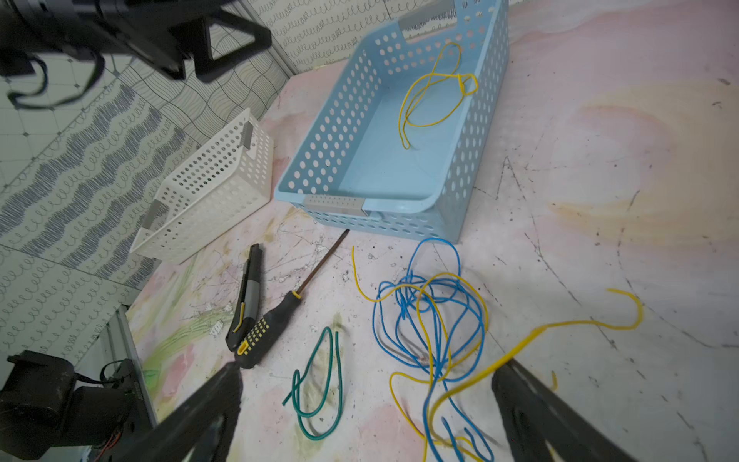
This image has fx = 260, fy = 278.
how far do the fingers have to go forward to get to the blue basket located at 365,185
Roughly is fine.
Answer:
Around 28 centimeters
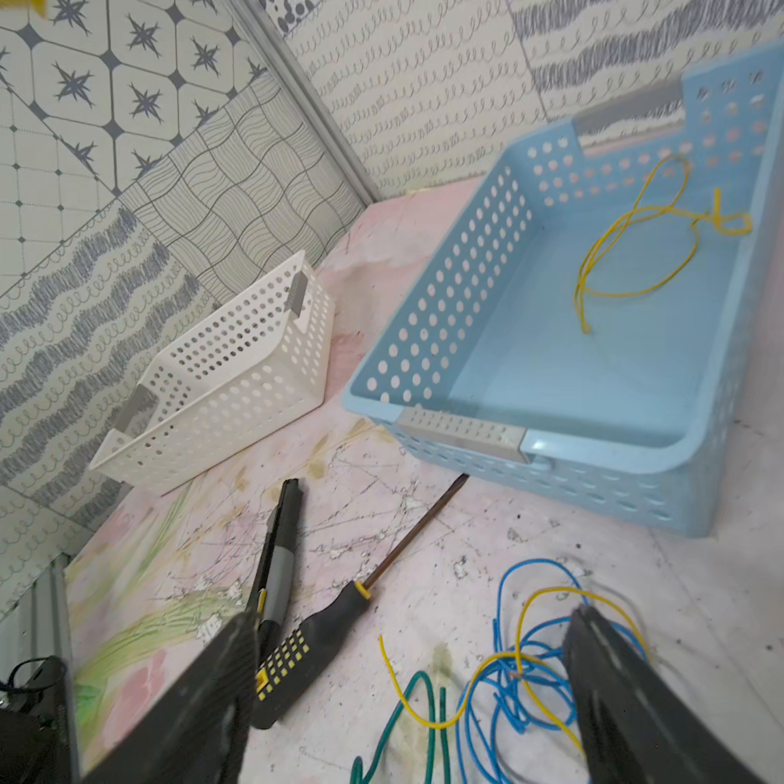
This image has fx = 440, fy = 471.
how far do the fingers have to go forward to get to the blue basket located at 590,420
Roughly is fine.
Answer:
Around 17 centimeters
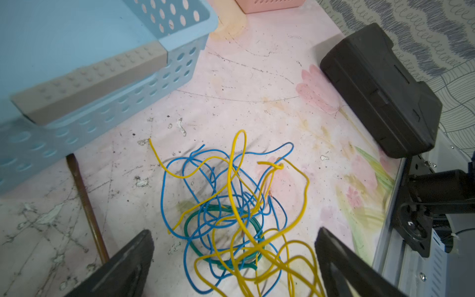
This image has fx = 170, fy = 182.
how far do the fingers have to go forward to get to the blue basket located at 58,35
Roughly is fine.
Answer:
Around 14 centimeters
